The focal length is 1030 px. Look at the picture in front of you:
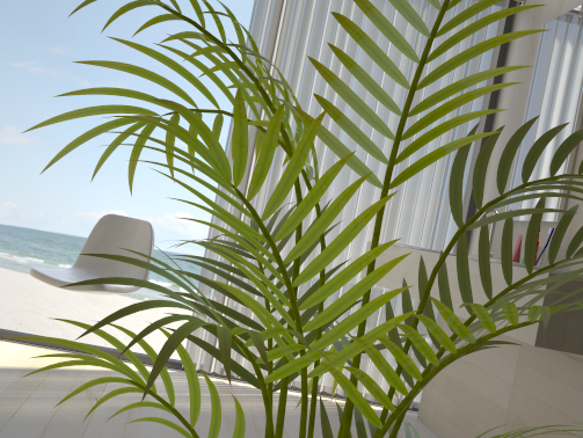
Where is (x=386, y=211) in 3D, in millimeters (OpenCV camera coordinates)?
(454, -36, 4881)

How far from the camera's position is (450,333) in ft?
14.8

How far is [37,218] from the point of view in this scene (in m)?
14.8

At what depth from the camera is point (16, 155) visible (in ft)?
48.3

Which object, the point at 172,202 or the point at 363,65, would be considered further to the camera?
the point at 172,202

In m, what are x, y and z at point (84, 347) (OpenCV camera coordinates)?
(-0.22, 0.14, 1.12)

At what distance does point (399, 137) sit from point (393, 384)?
27 cm

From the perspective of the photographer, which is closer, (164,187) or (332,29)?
(332,29)

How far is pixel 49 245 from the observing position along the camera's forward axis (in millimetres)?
14854

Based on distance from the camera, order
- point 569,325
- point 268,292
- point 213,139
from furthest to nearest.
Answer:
point 569,325 > point 268,292 > point 213,139

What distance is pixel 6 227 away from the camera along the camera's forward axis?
14714 mm

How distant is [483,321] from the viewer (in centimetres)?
98

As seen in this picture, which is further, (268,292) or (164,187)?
(164,187)

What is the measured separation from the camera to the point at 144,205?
15036 millimetres

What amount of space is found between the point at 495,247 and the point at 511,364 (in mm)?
1004

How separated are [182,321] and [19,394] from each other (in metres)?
11.5

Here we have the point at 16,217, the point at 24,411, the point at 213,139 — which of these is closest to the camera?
the point at 213,139

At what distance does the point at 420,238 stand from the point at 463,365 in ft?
2.66

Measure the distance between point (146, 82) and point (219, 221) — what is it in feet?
34.8

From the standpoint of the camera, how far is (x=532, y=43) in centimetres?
463

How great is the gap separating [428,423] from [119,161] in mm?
10997

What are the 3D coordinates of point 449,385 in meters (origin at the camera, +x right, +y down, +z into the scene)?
(0.68, 0.72, 4.38)

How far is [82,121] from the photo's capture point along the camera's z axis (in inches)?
586
